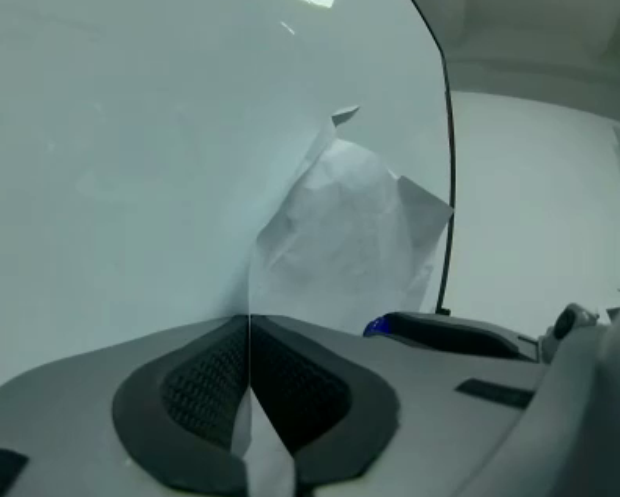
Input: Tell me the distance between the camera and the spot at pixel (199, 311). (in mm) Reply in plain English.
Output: It's roughly 90 mm from the lens.
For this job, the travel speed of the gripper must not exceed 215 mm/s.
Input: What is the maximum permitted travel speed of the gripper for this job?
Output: The maximum permitted travel speed is 215 mm/s.
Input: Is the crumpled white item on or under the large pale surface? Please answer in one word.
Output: On
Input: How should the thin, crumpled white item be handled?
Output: Gently, to avoid tearing it.
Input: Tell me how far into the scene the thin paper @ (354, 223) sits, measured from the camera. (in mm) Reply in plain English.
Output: Its depth is about 159 mm.
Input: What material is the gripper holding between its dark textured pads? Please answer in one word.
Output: Paper
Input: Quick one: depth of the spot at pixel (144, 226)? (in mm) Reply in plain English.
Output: Roughly 70 mm.
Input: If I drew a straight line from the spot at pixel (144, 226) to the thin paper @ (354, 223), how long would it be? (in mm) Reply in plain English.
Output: 125 mm or so.
